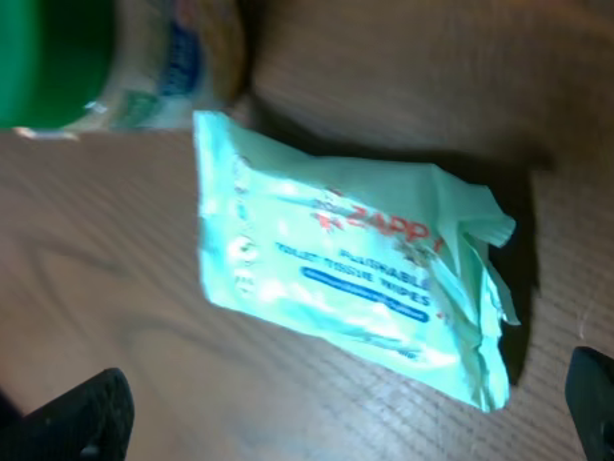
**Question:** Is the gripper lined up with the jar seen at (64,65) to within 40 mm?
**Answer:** no

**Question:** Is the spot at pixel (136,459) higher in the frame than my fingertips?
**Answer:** no

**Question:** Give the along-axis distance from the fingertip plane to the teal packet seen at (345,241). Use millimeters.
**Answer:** 55 mm

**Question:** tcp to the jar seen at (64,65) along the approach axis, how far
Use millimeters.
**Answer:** 50 mm

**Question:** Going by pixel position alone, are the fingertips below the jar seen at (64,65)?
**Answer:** yes

